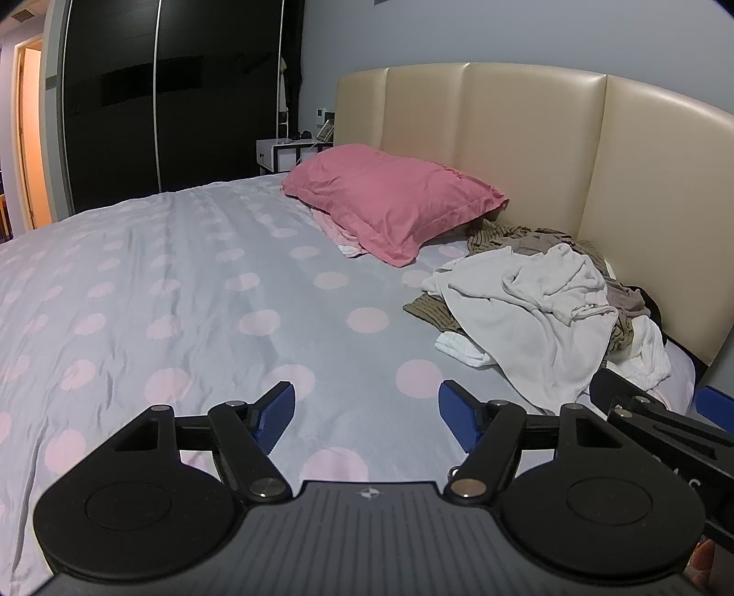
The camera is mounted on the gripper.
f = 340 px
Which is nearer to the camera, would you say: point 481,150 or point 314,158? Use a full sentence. Of point 481,150 and point 314,158, the shallower in depth is point 481,150.
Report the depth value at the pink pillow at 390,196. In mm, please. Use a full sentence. The distance between the lens and the pink pillow at 390,196 is 824 mm.
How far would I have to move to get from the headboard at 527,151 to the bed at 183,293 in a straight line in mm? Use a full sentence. The vector from the headboard at 527,151 to the bed at 183,293 has a length of 907 mm.
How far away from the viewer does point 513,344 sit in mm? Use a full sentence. Looking through the camera, point 513,344 is about 464 mm away.
